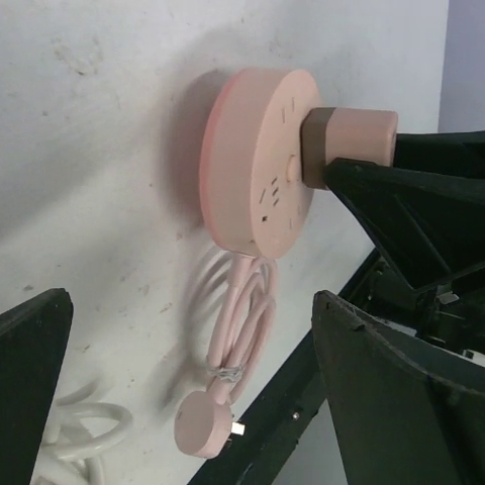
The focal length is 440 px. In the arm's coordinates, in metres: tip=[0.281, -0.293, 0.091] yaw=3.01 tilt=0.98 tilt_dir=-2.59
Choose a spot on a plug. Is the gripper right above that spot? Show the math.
Plug: at (352, 136)
Spot straight below the gripper: (60, 246)
Gap right in the picture ≈ 0.121 m
Gap up in the picture ≈ 0.045 m
Picture right, in the arm's axes = (cos(yaw), sin(yaw)) = (cos(3.01), sin(3.01)) = (-0.991, 0.131)
Picture up, in the arm's axes = (-sin(yaw), cos(yaw)) = (-0.131, -0.991)
Move = gap right × picture right + gap up × picture up = 0.121 × (-0.991, 0.131) + 0.045 × (-0.131, -0.991) = (-0.126, -0.029) m
New position = tip + move = (0.281, -0.293) + (-0.126, -0.029) = (0.155, -0.322) m
Distance to move = √((-0.126)² + (-0.029)²) = 0.129 m
Lined up (within 0.02 m)? 0.129 ≥ 0.02, so no
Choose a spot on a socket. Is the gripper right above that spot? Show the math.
Socket: at (263, 167)
Spot straight below the gripper: (60, 246)
Gap right in the picture ≈ 0.072 m
Gap up in the picture ≈ 0.034 m
Picture right, in the arm's axes = (cos(yaw), sin(yaw)) = (cos(3.01), sin(3.01)) = (-0.991, 0.131)
Picture up, in the arm's axes = (-sin(yaw), cos(yaw)) = (-0.131, -0.991)
Move = gap right × picture right + gap up × picture up = 0.072 × (-0.991, 0.131) + 0.034 × (-0.131, -0.991) = (-0.076, -0.024) m
New position = tip + move = (0.281, -0.293) + (-0.076, -0.024) = (0.205, -0.317) m
Distance to move = √((-0.076)² + (-0.024)²) = 0.080 m
Lined up (within 0.02 m)? 0.080 ≥ 0.02, so no
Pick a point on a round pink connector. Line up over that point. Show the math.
Round pink connector: at (207, 429)
Spot straight below the gripper: (60, 246)
Gap right in the picture ≈ 0.055 m
Gap up in the picture ≈ -0.117 m
Picture right, in the arm's axes = (cos(yaw), sin(yaw)) = (cos(3.01), sin(3.01)) = (-0.991, 0.131)
Picture up, in the arm's axes = (-sin(yaw), cos(yaw)) = (-0.131, -0.991)
Move = gap right × picture right + gap up × picture up = 0.055 × (-0.991, 0.131) + (-0.117) × (-0.131, -0.991) = (-0.039, 0.123) m
New position = tip + move = (0.281, -0.293) + (-0.039, 0.123) = (0.242, -0.170) m
Distance to move = √((-0.039)² + 0.123²) = 0.129 m
Already lined up (within 0.02 m)? 0.129 ≥ 0.02, so no
